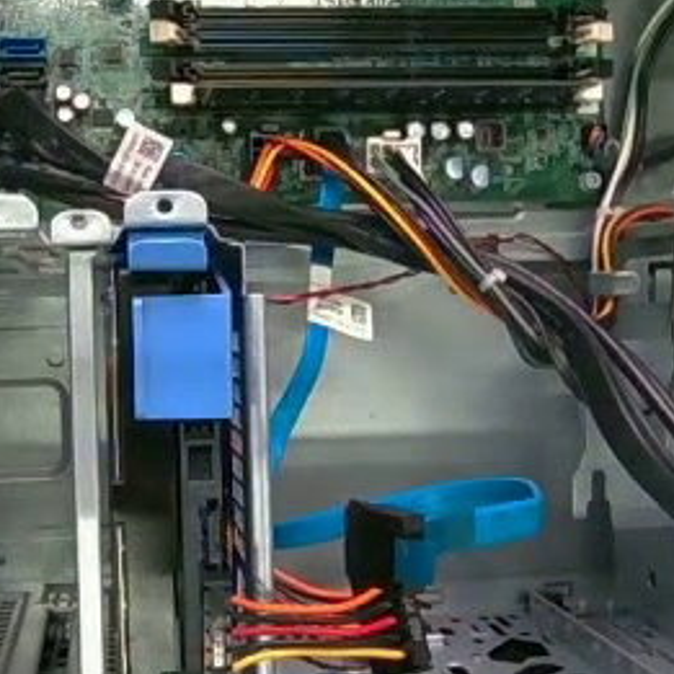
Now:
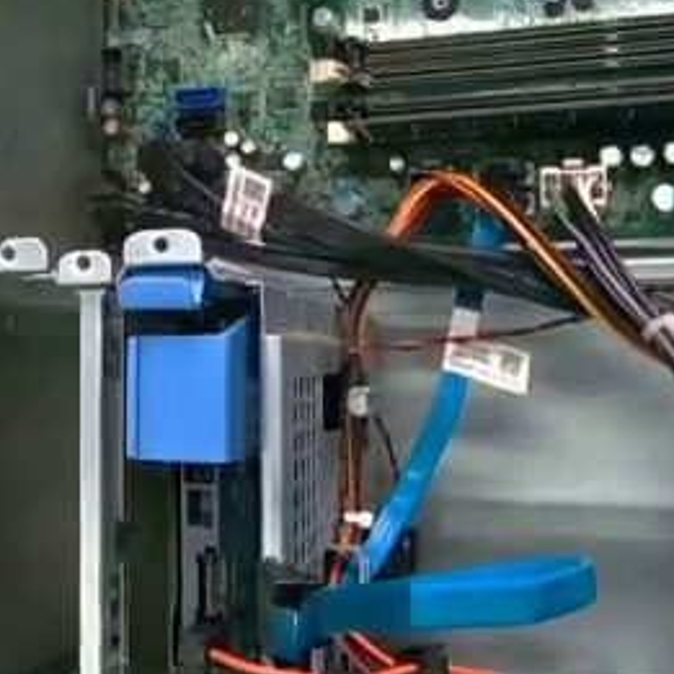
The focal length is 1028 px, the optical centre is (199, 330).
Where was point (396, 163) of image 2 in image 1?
[229, 126]
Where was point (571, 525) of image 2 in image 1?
[367, 454]
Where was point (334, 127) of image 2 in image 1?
[179, 89]
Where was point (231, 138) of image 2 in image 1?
[62, 92]
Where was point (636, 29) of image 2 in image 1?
[431, 19]
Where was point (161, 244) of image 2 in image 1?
[164, 205]
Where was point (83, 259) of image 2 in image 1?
[79, 218]
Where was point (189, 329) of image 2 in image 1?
[184, 289]
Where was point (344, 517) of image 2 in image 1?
hidden
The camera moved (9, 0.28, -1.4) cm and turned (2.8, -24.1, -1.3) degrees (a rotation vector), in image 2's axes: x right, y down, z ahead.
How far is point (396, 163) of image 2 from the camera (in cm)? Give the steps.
Match in image 1: (229, 126)
Lens distortion: small
With the camera's turn undone = (229, 126) rotated by (-2.8, 24.1, 1.3) degrees = (698, 165)
Disparity in x = 698 - 396 = 302 px
Pixels from centre = 698 - 199 = 499 px
Depth = (focal length · move right - pixels from centre · move ahead) / disparity = (1028 · 9 - 499 · (-1.4)) / 302 = (9252 - (-698.6)) / 302 = 9950.6 / 302 = 32.9 cm
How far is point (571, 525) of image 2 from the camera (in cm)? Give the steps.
Match in image 1: (367, 454)
Lens distortion: small
With the camera's turn undone = (367, 454) rotated by (-2.8, 24.1, 1.3) degrees = (876, 544)
Disparity in x = 876 - 571 = 305 px
Pixels from centre = 876 - 199 = 677 px
Depth = (focal length · move right - pixels from centre · move ahead) / disparity = (1028 · 9 - 677 · (-1.4)) / 305 = (9252 - (-947.8)) / 305 = 10199.8 / 305 = 33.4 cm
